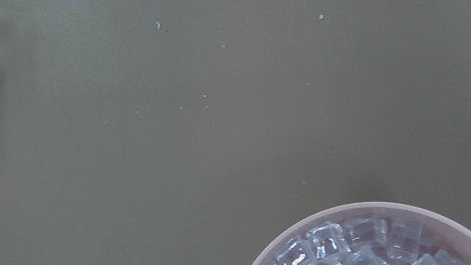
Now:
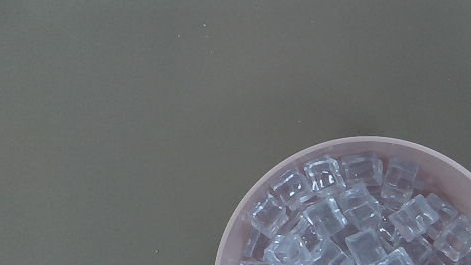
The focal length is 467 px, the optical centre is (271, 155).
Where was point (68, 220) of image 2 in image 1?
out of view
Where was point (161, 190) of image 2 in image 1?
[174, 260]
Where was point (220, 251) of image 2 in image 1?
out of view
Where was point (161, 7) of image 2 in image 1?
[162, 82]
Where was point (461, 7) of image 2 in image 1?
[454, 56]
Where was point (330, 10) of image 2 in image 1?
[325, 70]
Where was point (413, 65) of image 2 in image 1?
[411, 117]
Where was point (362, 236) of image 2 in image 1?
out of view
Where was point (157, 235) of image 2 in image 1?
out of view
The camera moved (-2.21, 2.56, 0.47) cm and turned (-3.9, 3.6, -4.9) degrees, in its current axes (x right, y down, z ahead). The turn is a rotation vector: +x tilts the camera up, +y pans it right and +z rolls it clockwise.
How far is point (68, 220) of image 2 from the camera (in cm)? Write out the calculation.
Match in image 1: out of view, so can't triangulate
Estimated depth ~ 41.6 cm
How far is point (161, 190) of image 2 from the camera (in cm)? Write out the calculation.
Match in image 1: (174, 260)
Lens distortion: small
Without the rotation = (174, 260) rotated by (3.9, -3.6, 4.9) degrees = (137, 219)
Disparity in y = 219 - 190 = 29 px
Pixels from centre = 219 - 155 = 64 px
Depth = (focal length * move down - pixels from centre * move ahead) / disparity = (467 * 2.56 - 64 * 0.47) / 29 = (1195.52 - 30.08) / 29 = 1165.44 / 29 = 40.2 cm
